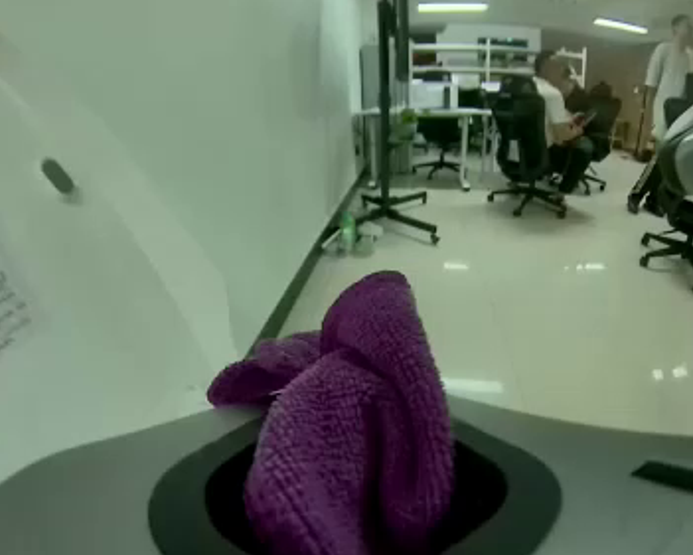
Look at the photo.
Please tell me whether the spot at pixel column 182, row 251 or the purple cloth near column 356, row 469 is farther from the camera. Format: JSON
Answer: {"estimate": "spot at pixel column 182, row 251"}
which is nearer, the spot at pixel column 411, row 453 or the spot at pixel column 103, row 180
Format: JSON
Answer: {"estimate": "spot at pixel column 411, row 453"}
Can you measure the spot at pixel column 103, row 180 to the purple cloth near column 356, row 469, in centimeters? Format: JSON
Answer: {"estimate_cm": 37.0}
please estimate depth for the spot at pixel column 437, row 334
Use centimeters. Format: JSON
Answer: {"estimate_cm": 123.3}
